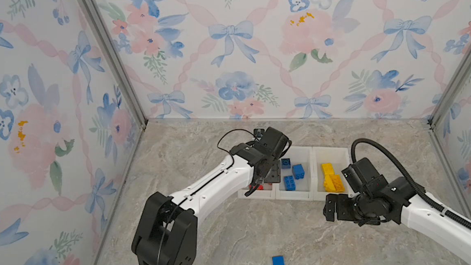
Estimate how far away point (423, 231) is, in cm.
54.5
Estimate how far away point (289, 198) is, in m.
0.994
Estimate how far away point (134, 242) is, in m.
0.508
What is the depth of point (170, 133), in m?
1.193
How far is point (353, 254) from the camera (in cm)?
89.4
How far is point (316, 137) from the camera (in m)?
1.183
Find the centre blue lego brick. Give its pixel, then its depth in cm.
(279, 263), 87.0 cm
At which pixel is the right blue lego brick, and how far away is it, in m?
(298, 169), 1.052 m
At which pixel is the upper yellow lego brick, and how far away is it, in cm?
(328, 169), 106.0 cm
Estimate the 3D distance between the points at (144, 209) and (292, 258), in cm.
51.5
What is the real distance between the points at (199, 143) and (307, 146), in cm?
41.2
